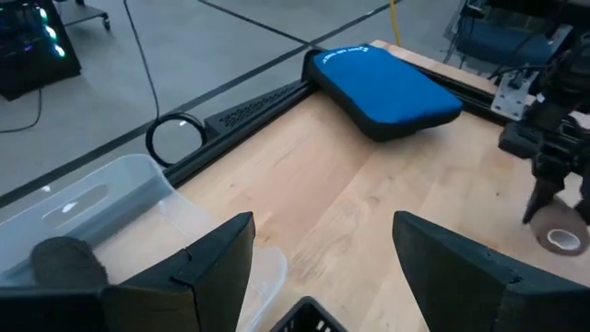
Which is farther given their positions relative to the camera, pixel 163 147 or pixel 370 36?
pixel 370 36

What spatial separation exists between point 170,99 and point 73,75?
772mm

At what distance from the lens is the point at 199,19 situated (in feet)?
9.514

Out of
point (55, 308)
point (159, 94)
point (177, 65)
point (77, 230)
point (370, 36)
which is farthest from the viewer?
point (370, 36)

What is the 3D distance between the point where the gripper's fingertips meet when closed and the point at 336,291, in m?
0.210

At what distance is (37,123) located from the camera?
1707 millimetres

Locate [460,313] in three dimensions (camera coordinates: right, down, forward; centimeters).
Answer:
(3.9, 3.4, 7.0)

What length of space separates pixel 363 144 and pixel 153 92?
1951 millimetres

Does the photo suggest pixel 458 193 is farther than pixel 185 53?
No

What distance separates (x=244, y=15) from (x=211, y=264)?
3466mm

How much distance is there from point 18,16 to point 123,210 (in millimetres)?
2243

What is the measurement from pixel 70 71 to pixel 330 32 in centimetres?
222.3

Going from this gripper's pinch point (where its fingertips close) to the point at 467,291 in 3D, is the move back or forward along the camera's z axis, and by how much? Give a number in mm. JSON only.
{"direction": "back", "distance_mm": 42}

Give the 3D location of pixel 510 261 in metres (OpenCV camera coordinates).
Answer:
(0.048, 0.021, 0.067)

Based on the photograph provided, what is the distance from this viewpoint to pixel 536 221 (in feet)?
1.064

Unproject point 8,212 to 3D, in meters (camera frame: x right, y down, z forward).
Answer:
(-1.262, 0.190, 1.292)

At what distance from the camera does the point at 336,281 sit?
298 mm

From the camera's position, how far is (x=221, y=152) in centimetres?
40.2

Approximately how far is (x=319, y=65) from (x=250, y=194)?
27.9cm

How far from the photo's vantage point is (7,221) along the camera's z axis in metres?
0.221

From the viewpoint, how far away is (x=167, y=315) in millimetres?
48

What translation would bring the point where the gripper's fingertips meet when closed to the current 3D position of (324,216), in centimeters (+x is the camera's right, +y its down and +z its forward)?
(2.1, 3.7, 24.5)

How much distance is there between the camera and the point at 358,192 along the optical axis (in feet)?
1.267

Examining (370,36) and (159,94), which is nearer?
(159,94)

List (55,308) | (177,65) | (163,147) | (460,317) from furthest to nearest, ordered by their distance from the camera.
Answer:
(177,65) > (163,147) > (460,317) > (55,308)

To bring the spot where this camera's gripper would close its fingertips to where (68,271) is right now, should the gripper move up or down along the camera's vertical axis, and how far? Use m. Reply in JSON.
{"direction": "down", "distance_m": 0.056}

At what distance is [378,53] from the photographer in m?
0.539
